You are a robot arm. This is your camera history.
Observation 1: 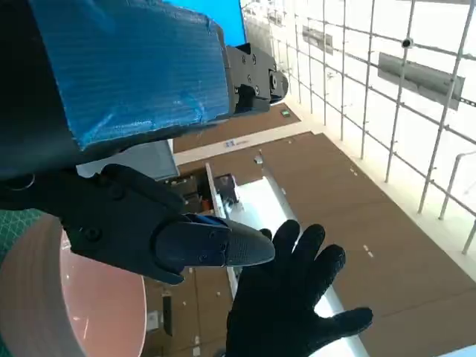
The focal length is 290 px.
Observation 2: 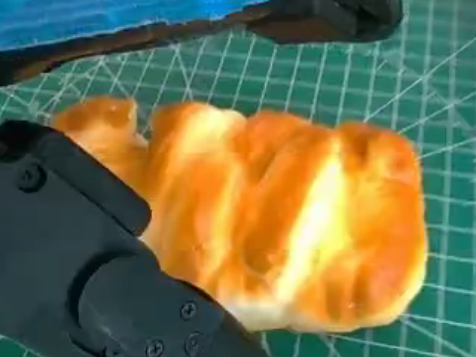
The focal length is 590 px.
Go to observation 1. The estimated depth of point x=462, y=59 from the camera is 8 ft.
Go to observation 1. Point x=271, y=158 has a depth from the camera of 12 ft.
